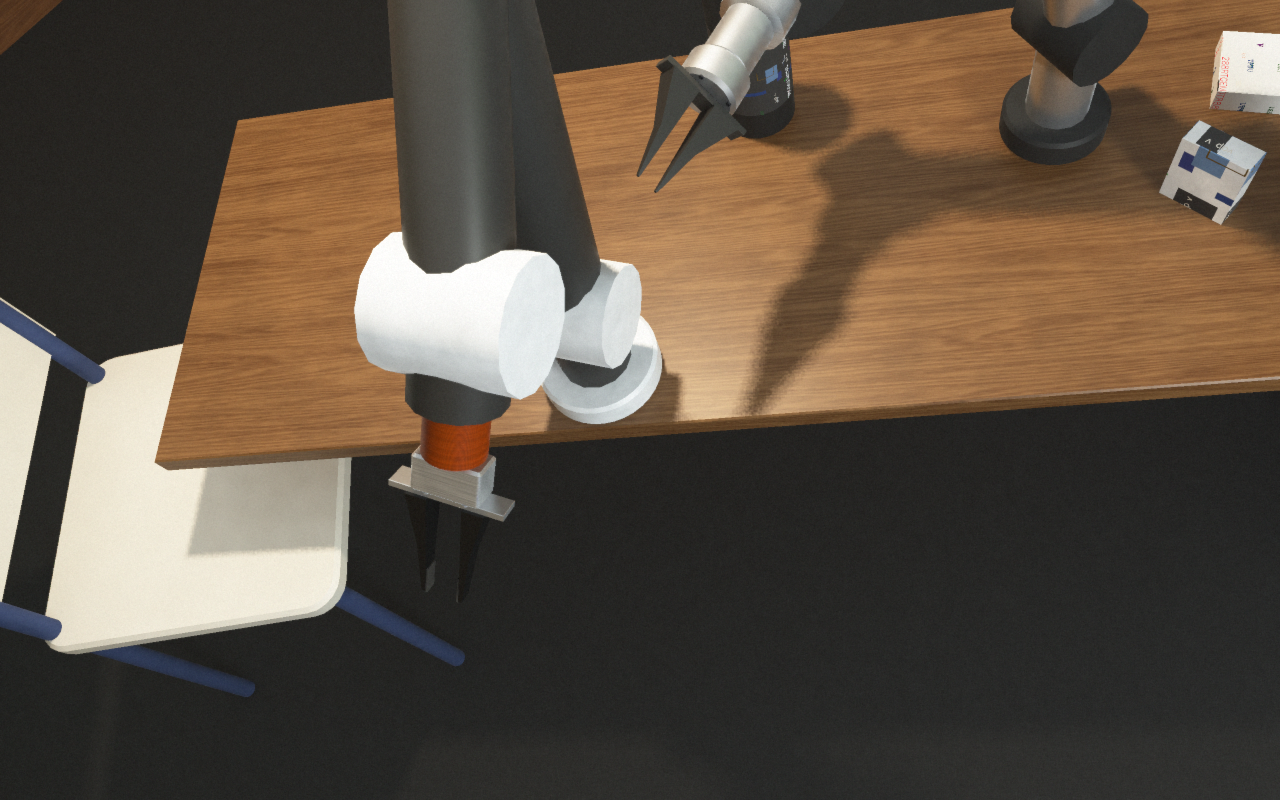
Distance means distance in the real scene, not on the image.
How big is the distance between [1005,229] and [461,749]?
1.129 metres

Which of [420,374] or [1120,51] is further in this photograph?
[1120,51]

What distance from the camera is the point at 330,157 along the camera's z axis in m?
1.314

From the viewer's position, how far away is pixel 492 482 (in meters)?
0.774

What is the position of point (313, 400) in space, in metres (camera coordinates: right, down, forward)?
(-0.383, 0.001, 1.148)

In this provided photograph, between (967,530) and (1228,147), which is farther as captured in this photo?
(967,530)

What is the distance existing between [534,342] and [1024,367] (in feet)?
1.810

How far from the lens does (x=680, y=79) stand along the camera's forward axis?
84.3 cm

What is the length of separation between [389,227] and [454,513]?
662 millimetres

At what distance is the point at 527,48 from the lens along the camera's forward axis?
704 mm

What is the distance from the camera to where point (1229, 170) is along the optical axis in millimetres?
950

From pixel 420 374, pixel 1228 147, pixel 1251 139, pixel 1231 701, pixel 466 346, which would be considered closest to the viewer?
pixel 466 346

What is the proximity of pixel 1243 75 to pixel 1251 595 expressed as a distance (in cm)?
77.8

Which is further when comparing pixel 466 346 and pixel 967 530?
pixel 967 530

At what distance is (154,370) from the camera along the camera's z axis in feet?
4.705

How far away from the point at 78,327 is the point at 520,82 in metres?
1.812

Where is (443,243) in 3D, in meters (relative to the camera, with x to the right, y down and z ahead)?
(-0.130, -0.103, 0.647)

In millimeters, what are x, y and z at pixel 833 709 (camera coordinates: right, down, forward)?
(292, 467, 1478)

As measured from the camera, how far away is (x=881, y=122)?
3.786 feet

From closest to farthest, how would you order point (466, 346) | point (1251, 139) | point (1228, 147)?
1. point (466, 346)
2. point (1228, 147)
3. point (1251, 139)

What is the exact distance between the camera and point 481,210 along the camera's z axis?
0.648 meters

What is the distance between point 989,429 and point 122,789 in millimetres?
1574

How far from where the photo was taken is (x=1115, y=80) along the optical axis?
3.651 ft
